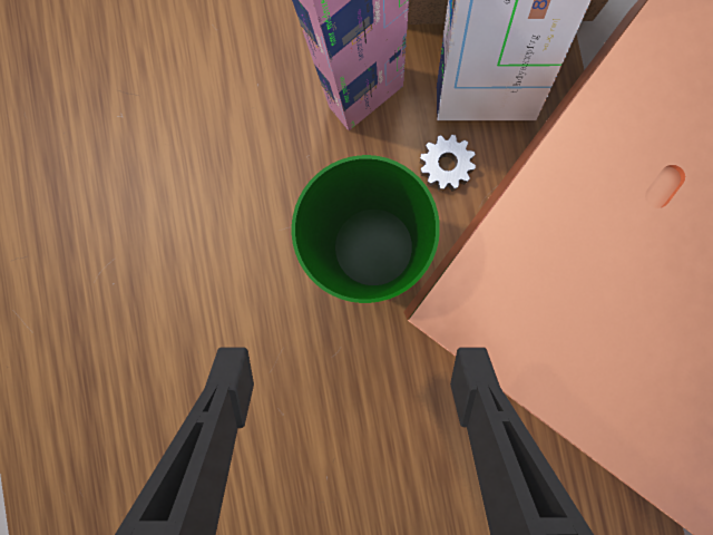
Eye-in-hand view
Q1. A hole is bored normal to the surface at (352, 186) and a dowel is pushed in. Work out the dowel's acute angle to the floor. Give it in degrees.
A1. 3 deg

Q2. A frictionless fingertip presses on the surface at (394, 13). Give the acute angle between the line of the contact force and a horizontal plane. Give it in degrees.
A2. 0 deg

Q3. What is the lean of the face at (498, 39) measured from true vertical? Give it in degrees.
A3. 21 deg

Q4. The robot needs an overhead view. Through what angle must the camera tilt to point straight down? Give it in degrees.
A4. 5 deg

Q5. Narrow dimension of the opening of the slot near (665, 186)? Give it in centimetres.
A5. 1.0 cm

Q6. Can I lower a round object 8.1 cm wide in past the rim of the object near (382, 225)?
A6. no

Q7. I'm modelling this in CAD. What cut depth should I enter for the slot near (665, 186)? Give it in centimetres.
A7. 0.3 cm

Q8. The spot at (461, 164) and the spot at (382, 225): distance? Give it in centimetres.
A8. 5.5 cm

